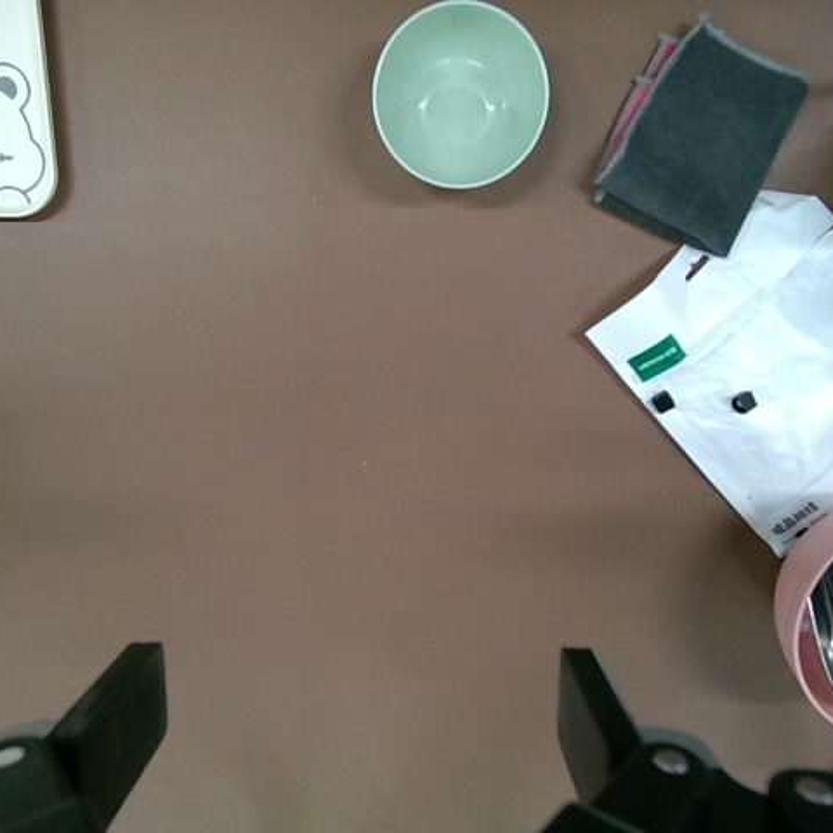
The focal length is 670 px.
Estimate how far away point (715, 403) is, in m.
0.541
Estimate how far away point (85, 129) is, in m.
0.506
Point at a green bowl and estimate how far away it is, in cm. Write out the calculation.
Position in the image: (460, 78)
Endpoints: (373, 94), (547, 94)
Size in pixels = 547 − 373 = 174 px
True size ≈ 11.9 cm
Distance from the camera = focal length × true size ÷ size in pixels = 670 × 11.9 ÷ 174 = 45.8 cm
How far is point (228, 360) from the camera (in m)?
0.543
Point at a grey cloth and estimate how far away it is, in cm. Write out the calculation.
Position in the image: (688, 172)
Endpoints: (643, 108), (766, 171)
Size in pixels = √((766 − 643)² + (171 − 108)²) = 138 px
True size ≈ 10.4 cm
Distance from the camera = focal length × true size ÷ size in pixels = 670 × 10.4 ÷ 138 = 50.5 cm
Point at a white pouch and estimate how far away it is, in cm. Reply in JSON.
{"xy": [783, 356], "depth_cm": 53.3}
